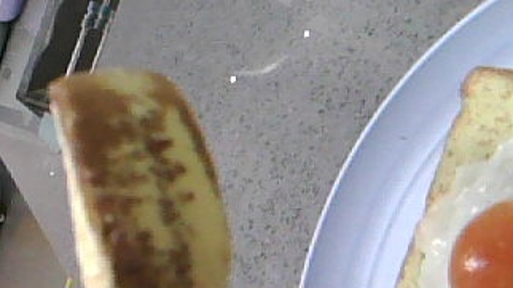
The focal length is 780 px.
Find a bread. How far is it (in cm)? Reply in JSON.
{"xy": [144, 191], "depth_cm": 9.8}
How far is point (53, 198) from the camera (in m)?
0.916
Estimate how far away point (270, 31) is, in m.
0.494
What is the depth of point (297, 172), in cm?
41.0
